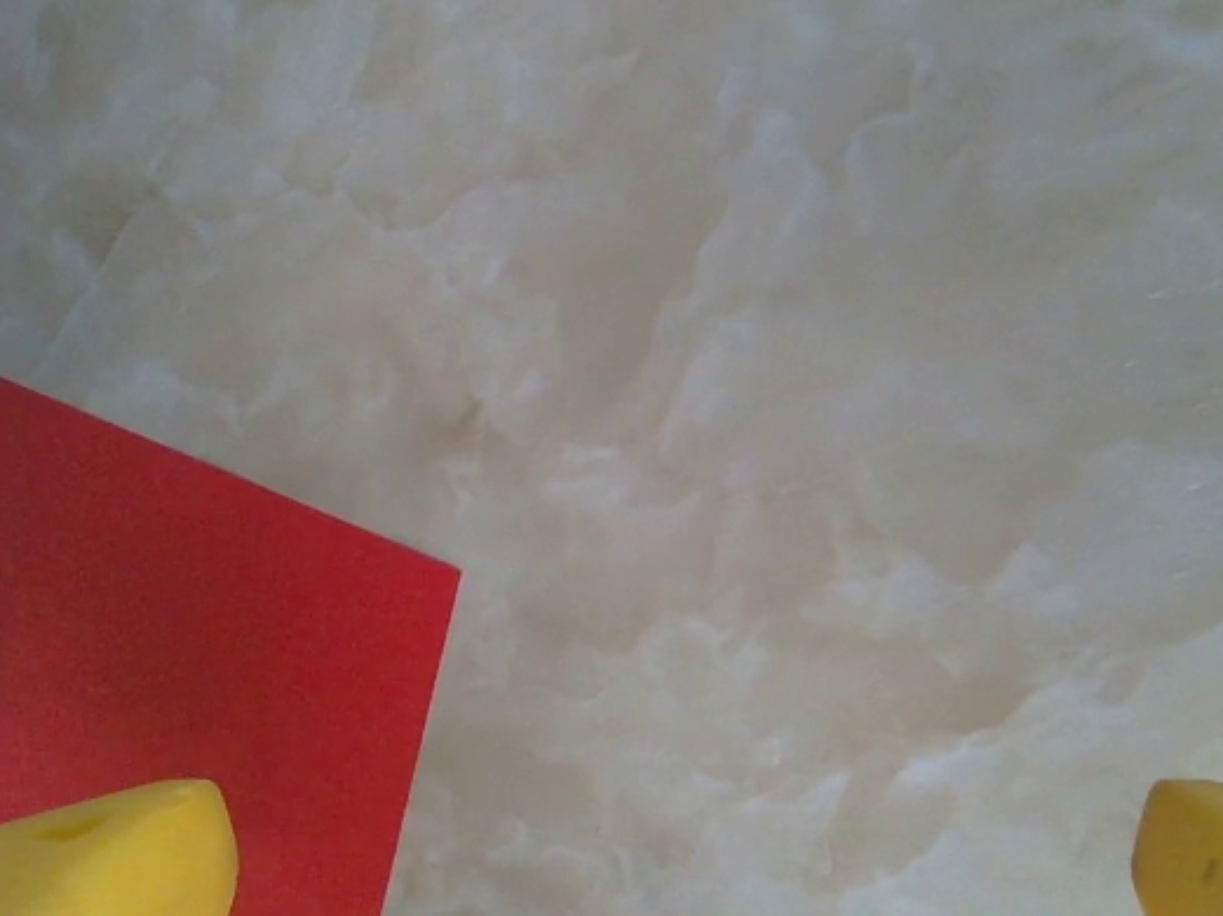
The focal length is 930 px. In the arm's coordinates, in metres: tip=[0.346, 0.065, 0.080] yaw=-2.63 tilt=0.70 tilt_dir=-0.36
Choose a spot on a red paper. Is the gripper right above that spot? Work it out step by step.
Red paper: pixel (160, 621)
Where the gripper would land: (884, 714)
Error right in the picture ≈ -0.192 m
Error up in the picture ≈ 0.008 m
Picture right, in the arm's axes = (cos(yaw), sin(yaw)) = (cos(-2.63), sin(-2.63)) = (-0.872, -0.490)
Picture up, in the arm's axes = (-sin(yaw), cos(yaw)) = (0.490, -0.872)
Move = error right × picture right + error up × picture up = -0.192 × (-0.872, -0.490) + 0.008 × (0.490, -0.872) = (0.171, 0.087) m
New position = tip + move = (0.346, 0.065) + (0.171, 0.087) = (0.517, 0.152) m
Length of the move = √(0.171² + 0.087²) = 0.192 m
Lined up (within 0.02 m)? 0.192 ≥ 0.02, so no
